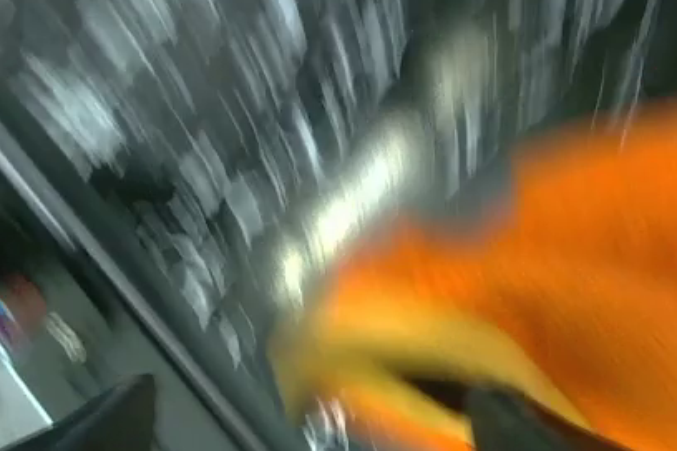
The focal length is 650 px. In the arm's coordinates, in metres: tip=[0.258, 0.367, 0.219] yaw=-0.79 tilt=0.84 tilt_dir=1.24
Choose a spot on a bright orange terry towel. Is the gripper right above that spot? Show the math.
Bright orange terry towel: at (656, 277)
Spot straight below the gripper: (494, 287)
Gap right in the image ≈ 0.074 m
Gap up in the image ≈ 0.007 m
Image right, in the arm's axes = (cos(yaw), sin(yaw)) = (cos(-0.79), sin(-0.79)) = (0.704, -0.710)
Image up, in the arm's axes = (-sin(yaw), cos(yaw)) = (0.710, 0.704)
Move = gap right · image right + gap up · image up = 0.074 · (0.704, -0.710) + 0.007 · (0.710, 0.704) = (0.057, -0.048) m
Goal = tip + move = (0.258, 0.367) + (0.057, -0.048) = (0.315, 0.319) m
Length of the move = √(0.057² + (-0.048)²) = 0.075 m
Lined up (within 0.02 m)? 0.075 ≥ 0.02, so no
